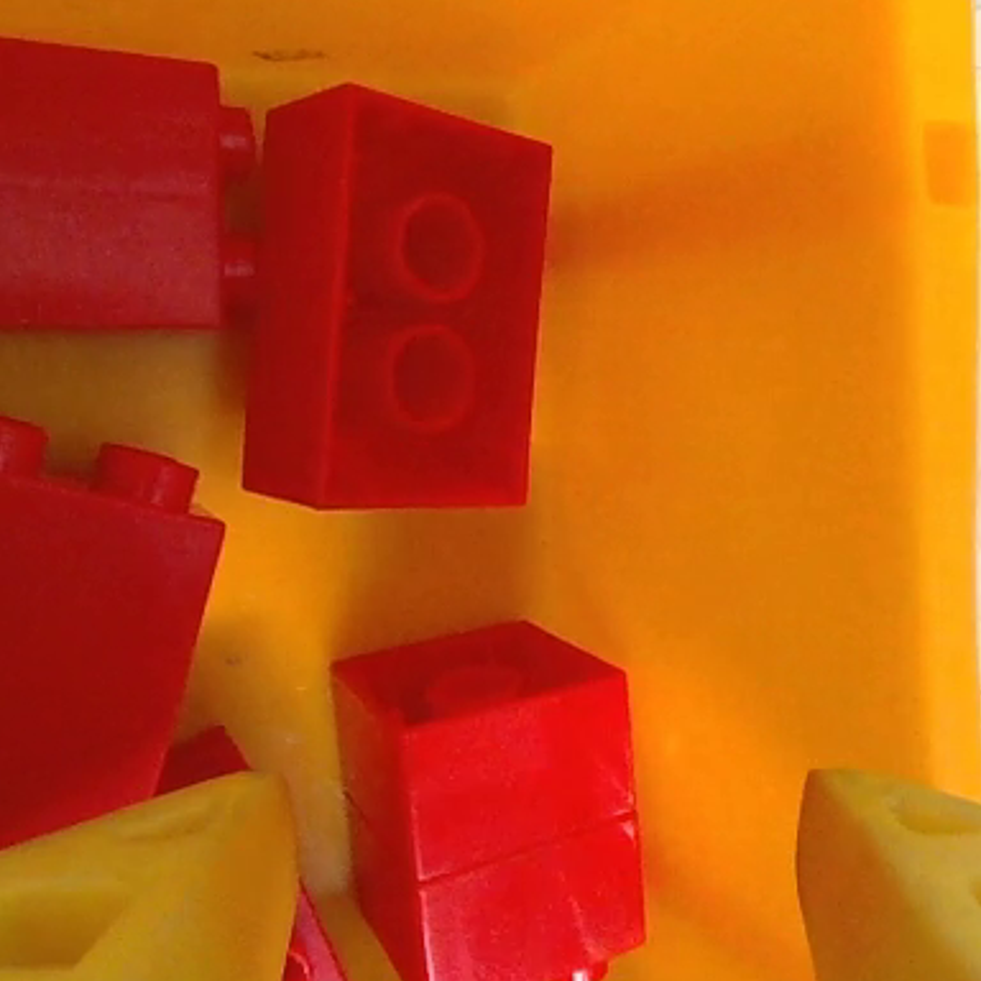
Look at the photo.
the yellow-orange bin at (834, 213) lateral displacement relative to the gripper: 3 centimetres to the right
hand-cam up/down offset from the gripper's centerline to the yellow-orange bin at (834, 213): 5 centimetres up
